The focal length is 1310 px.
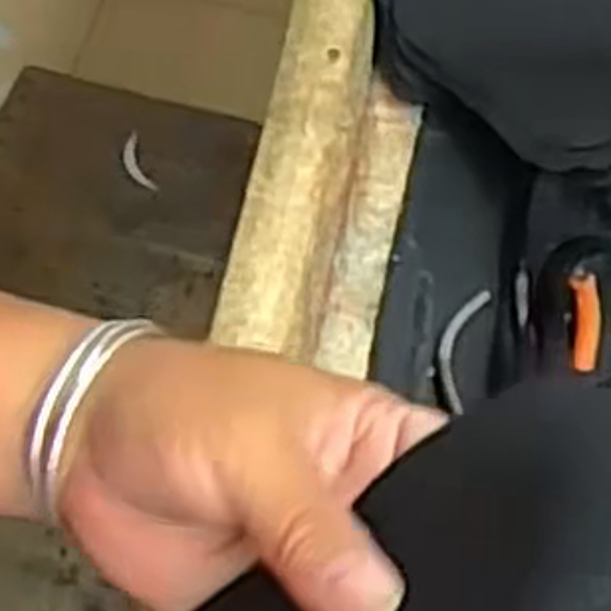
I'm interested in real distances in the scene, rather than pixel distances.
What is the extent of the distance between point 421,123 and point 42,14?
4.754 ft

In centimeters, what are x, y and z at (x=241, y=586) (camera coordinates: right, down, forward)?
(-1.8, 7.6, 36.5)

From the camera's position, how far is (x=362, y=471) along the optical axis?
0.359 metres

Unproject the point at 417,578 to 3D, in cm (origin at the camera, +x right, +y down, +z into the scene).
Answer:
(2.5, 6.2, 31.5)

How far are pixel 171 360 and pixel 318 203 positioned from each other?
21.3cm

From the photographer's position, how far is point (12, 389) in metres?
0.372

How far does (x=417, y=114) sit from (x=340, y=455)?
30.8cm

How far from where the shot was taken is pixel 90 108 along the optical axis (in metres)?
1.717

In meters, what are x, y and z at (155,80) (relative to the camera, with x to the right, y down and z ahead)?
(-0.224, -0.338, 1.938)

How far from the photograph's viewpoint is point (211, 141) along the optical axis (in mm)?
1670

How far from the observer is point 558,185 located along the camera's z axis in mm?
613

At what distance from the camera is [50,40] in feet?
6.212

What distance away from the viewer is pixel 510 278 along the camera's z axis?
1.998ft

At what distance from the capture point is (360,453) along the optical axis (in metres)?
0.359

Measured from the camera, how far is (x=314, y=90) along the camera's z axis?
58.5 cm
